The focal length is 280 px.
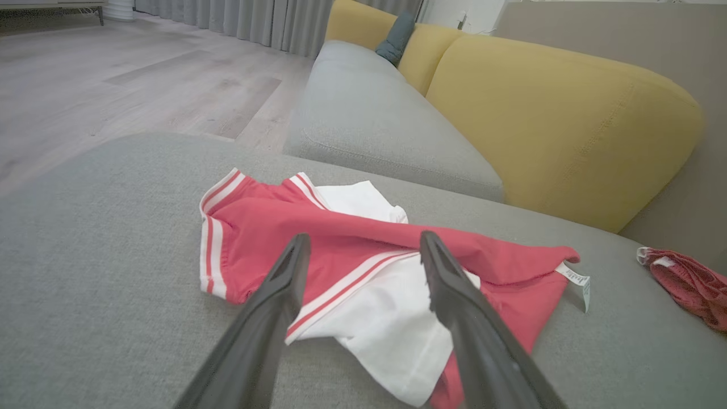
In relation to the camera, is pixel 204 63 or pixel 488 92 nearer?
pixel 488 92

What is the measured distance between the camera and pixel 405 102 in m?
1.015

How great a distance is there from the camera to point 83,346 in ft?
0.517

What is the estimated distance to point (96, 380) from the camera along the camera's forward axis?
0.147m

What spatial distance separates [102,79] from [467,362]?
1974 millimetres

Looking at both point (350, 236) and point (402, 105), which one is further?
point (402, 105)

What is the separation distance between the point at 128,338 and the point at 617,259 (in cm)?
63.1

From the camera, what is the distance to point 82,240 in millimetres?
213

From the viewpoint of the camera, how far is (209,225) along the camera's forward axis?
225 mm

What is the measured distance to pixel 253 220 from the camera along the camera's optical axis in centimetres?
22.8

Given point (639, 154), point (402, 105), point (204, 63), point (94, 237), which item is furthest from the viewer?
point (204, 63)

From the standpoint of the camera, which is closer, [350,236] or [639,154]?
[350,236]

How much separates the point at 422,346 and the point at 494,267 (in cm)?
13.4

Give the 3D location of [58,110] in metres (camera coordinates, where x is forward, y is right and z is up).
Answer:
(1.005, -1.184, 0.412)

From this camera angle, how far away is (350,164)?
0.600 metres

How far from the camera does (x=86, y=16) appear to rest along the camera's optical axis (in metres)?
2.175

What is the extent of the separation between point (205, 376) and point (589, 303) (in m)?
0.392

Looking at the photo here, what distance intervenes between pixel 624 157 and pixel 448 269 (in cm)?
75.5

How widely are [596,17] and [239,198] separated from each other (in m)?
1.373

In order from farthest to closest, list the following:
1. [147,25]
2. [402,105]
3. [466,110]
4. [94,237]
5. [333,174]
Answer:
[147,25] → [466,110] → [402,105] → [333,174] → [94,237]

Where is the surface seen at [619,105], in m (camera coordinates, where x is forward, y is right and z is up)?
(0.546, 0.528, 0.228)

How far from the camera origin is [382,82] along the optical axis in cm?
122.9

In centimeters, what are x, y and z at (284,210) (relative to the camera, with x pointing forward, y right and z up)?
(23.4, -6.7, 0.5)
